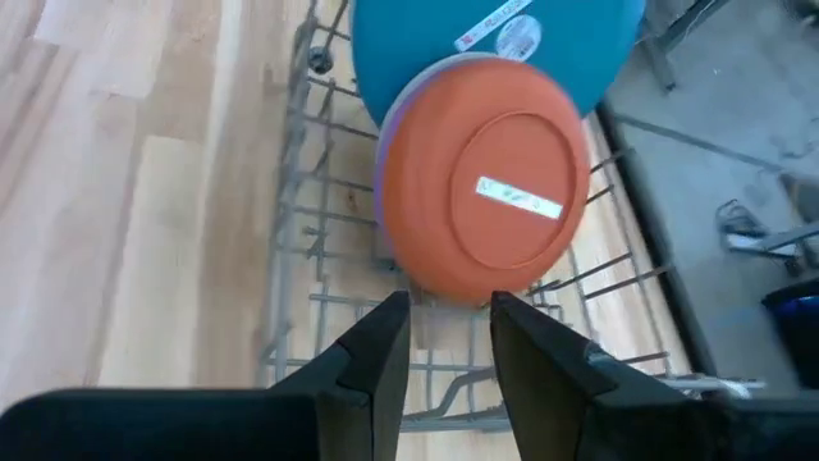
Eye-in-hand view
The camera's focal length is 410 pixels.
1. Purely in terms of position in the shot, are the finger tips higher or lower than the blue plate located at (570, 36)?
Lower
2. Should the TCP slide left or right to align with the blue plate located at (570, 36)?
Right
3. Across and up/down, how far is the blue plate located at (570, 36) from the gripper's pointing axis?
Right: 12.4 cm and up: 9.0 cm
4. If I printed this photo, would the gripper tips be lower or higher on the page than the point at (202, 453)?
Higher
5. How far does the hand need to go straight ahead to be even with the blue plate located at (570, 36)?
Roughly 29.2 cm
